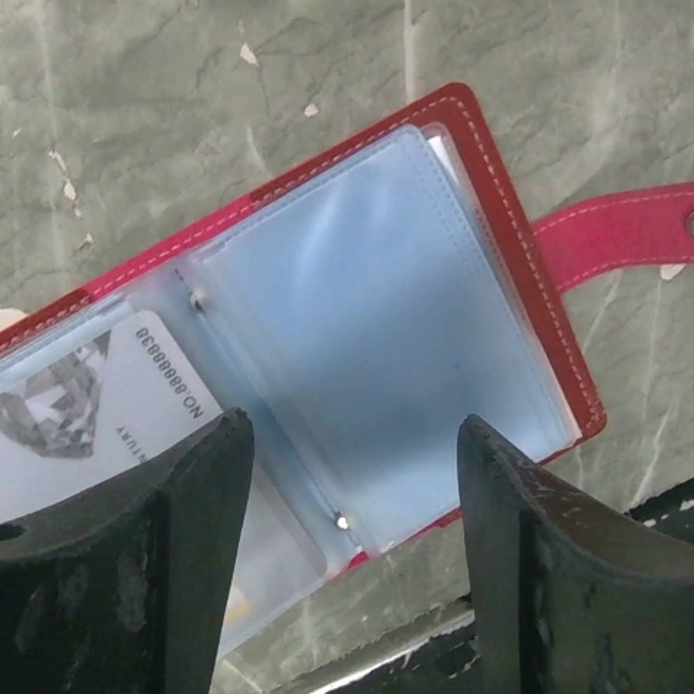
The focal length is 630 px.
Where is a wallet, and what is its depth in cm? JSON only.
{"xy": [343, 310], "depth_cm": 14.7}
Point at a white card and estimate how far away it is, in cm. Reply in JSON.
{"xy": [93, 412], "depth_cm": 14.0}
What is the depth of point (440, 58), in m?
0.146
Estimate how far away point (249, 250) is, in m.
0.141
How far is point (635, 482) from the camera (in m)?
0.197
